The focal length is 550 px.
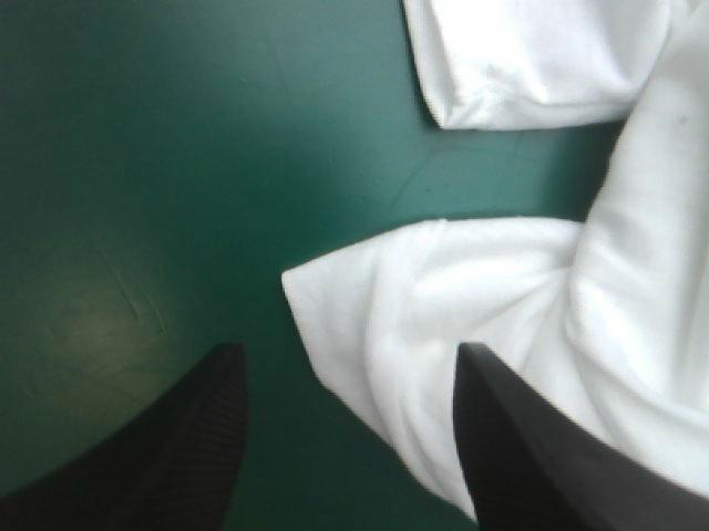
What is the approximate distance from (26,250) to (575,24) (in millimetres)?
171

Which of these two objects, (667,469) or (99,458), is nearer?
(99,458)

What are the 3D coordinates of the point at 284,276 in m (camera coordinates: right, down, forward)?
(-0.020, 0.011, 0.164)

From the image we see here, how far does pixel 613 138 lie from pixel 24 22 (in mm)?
171

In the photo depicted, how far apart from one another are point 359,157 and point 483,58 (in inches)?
1.76

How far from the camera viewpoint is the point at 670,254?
0.486 feet

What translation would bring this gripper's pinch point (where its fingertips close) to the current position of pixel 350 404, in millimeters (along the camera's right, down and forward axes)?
(-1, 21, 53)

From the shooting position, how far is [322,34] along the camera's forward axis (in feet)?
0.51

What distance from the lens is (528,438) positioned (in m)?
0.08

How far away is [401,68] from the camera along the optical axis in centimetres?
15.8

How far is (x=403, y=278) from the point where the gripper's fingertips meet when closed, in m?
0.05

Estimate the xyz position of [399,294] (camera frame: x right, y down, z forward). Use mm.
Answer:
(15, 17, 163)

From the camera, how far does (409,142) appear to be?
0.16 metres

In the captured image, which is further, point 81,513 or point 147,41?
point 147,41

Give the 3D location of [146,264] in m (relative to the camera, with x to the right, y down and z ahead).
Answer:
(-0.060, 0.008, 0.163)

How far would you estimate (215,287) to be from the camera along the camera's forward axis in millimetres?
165

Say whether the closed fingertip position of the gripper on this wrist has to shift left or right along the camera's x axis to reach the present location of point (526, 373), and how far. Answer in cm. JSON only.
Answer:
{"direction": "right", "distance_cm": 5.0}

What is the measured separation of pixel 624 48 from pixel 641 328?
0.08m

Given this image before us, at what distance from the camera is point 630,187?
0.15 m

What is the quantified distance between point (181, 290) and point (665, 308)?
0.446 feet

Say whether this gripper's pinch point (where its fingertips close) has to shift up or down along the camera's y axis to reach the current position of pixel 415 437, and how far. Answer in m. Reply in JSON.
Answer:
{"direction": "down", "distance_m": 0.028}

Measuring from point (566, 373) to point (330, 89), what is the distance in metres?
0.11

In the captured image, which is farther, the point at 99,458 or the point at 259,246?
the point at 259,246

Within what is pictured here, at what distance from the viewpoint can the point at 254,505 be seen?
0.18 meters

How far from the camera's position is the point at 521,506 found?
8.1cm
